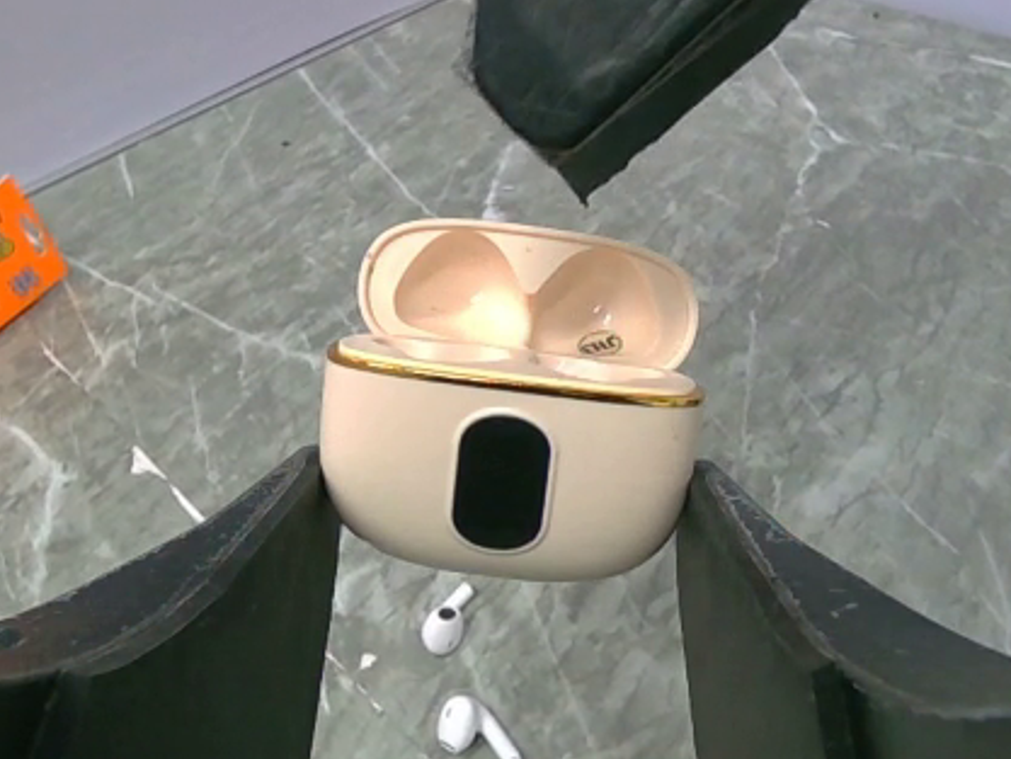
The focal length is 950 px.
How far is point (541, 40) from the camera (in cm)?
9.2
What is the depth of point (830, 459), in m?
0.40
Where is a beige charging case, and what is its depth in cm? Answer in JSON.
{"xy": [510, 454], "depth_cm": 12.6}
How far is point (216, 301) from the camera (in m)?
0.52
